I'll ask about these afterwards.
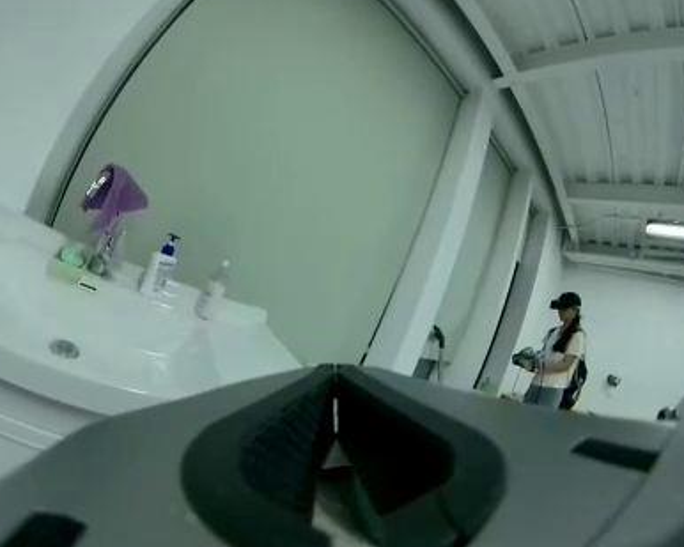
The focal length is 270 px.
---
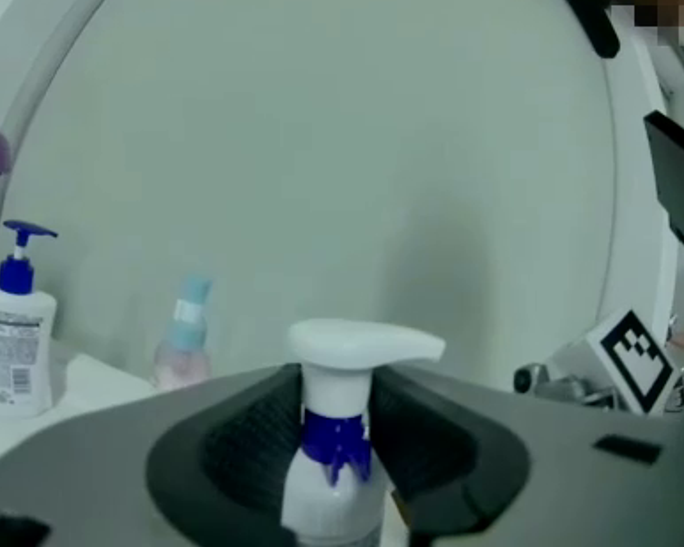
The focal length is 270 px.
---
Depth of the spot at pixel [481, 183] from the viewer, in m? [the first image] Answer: 1.96 metres
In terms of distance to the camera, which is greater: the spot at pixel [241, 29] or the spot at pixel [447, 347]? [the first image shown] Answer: the spot at pixel [447, 347]
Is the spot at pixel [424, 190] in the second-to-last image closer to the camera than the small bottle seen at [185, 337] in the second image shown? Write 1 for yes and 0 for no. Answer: 0
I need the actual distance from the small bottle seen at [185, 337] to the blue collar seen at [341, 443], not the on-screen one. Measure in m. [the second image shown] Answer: 0.13 metres
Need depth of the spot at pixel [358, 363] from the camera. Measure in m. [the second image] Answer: 0.09 metres
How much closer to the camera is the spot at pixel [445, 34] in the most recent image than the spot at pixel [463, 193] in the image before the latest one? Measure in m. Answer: 1.04 metres
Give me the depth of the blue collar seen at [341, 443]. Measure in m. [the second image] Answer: 0.10 metres
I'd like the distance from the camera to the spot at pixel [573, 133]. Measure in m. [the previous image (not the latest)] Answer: 1.82 metres
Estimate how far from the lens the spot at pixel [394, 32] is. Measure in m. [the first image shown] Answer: 1.17 metres
